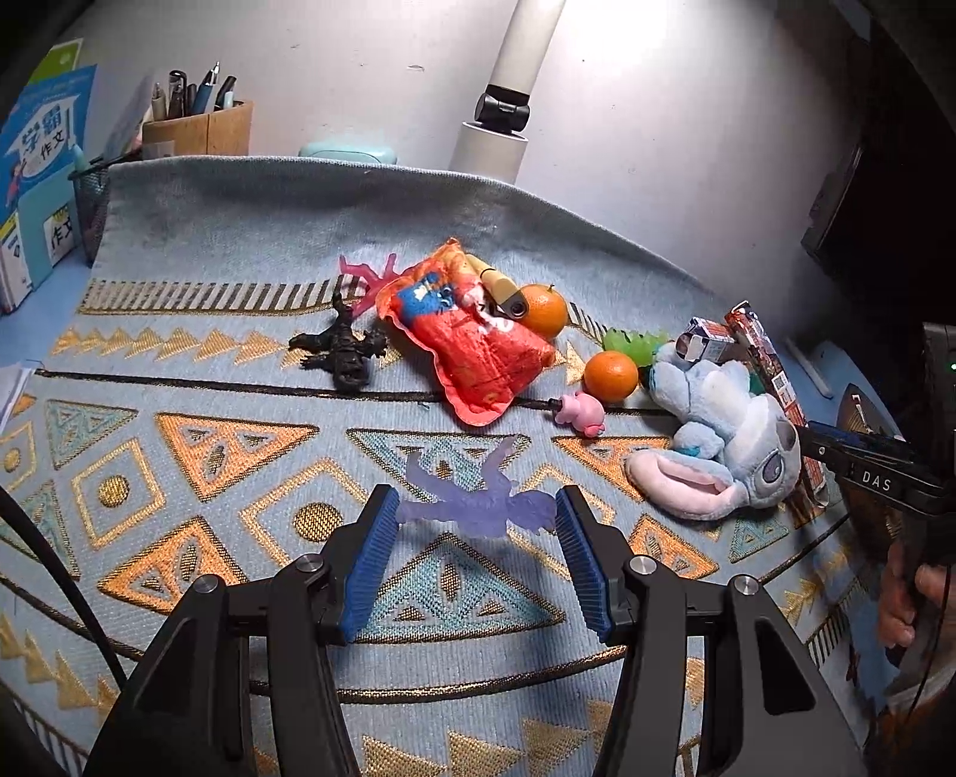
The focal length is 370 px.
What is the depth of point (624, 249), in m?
0.280
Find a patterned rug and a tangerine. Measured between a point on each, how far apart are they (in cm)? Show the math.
Patterned rug: pixel (171, 446), depth: about 12.1 cm
Tangerine: pixel (612, 379), depth: about 19.9 cm
Offset across the image: about 21.7 cm
Depth offset = 19.9 - 12.1 = 7.8 cm
Distance = sqrt(offset across the image^2 + depth offset^2) = sqrt(21.7^2 + 7.8^2) = 23.1 cm
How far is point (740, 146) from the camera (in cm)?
24.7
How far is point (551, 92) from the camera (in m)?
0.223
